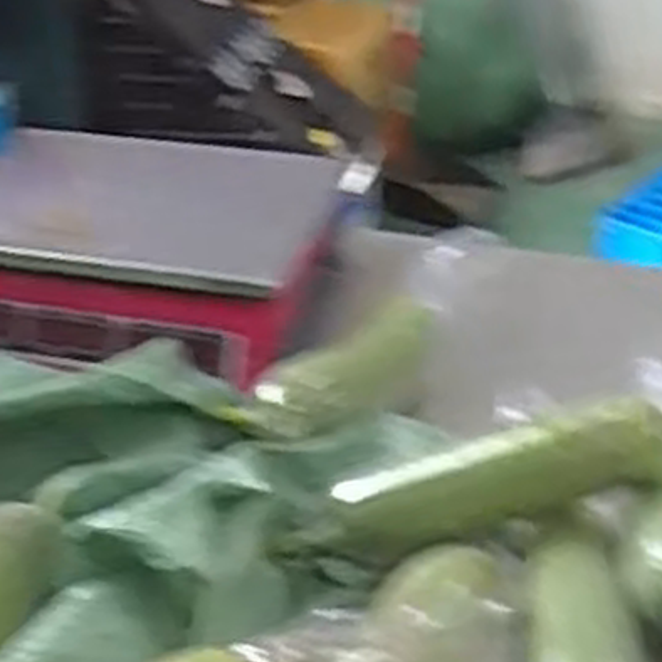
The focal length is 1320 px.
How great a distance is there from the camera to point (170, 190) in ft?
3.458

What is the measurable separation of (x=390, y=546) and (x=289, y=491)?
8.1 centimetres

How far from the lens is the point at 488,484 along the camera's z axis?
0.779 meters

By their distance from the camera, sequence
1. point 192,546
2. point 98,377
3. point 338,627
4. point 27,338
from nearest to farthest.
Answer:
1. point 338,627
2. point 192,546
3. point 98,377
4. point 27,338

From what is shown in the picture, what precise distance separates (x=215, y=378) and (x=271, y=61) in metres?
1.742

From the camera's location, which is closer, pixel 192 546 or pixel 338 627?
pixel 338 627

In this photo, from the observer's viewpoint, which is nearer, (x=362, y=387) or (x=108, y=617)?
(x=108, y=617)

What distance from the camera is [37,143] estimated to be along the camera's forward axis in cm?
112.8

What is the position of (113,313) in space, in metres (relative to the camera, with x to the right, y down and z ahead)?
(-0.158, -0.013, 0.954)

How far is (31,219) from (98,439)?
19.8 centimetres

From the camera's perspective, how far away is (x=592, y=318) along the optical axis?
3.716 feet

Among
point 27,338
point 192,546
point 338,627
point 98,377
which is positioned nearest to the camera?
point 338,627

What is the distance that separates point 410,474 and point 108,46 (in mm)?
1876

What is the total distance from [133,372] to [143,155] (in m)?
0.293

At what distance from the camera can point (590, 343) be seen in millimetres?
1138

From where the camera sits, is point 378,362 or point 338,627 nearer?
point 338,627

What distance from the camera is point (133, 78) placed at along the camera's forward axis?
253.2 cm

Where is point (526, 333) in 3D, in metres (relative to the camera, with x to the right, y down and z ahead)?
(0.169, 0.002, 1.138)

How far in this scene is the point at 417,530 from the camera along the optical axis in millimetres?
787

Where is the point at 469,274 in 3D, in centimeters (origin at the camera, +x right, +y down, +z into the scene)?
(11.8, -4.8, 112.8)

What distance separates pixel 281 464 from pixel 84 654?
0.226 m

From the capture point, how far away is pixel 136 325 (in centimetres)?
94.7

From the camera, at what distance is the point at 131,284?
948 mm
